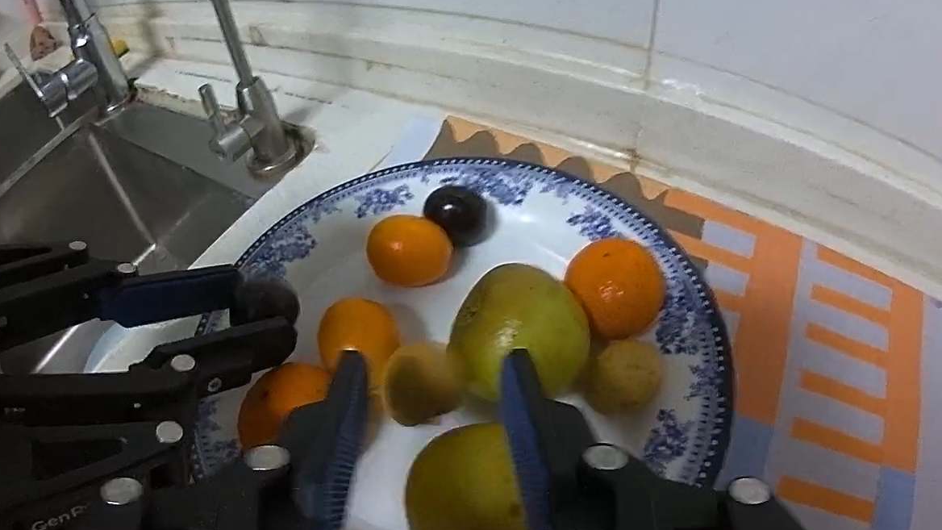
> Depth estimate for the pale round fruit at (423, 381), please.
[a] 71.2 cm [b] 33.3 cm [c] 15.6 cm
[c] 15.6 cm
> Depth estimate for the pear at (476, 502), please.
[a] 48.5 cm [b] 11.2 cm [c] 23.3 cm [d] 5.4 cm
[b] 11.2 cm
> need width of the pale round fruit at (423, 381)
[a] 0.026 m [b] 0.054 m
[a] 0.026 m
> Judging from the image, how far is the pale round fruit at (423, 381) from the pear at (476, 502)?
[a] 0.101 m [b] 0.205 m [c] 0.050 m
[c] 0.050 m
